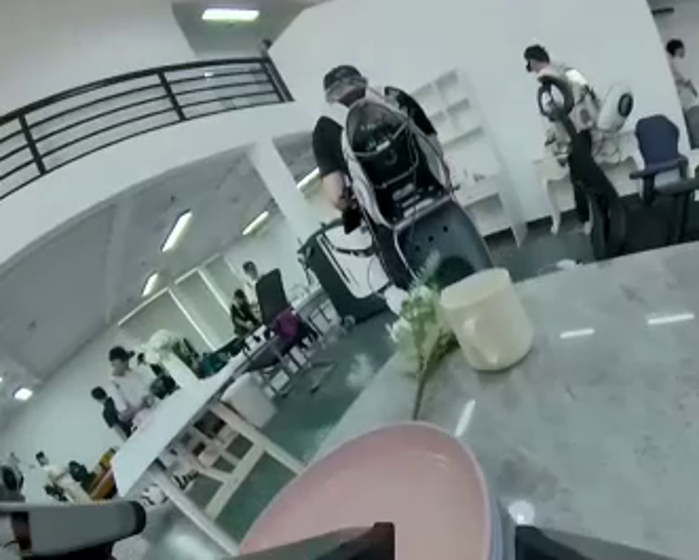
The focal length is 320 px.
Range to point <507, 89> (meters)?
about 2.900 m
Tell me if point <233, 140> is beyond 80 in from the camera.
yes
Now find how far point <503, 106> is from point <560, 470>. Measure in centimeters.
about 366.8 cm
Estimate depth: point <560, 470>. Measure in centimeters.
about 17.0 cm
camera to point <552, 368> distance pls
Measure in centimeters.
about 27.0 cm
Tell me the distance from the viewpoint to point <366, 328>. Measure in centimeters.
about 332.0 cm
